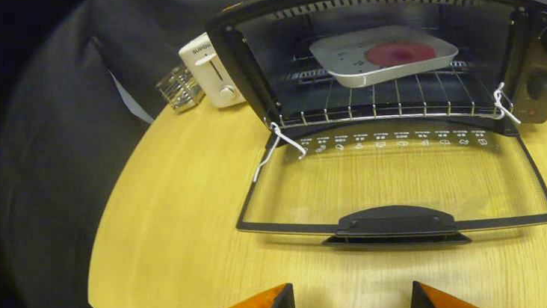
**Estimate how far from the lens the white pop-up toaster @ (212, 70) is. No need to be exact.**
15 in.

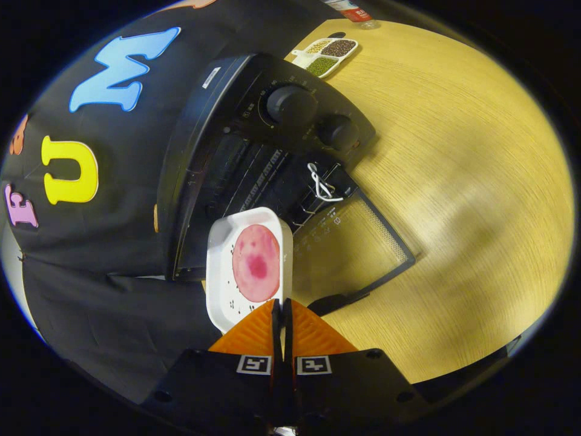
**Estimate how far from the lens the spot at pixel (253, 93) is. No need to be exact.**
4 in.

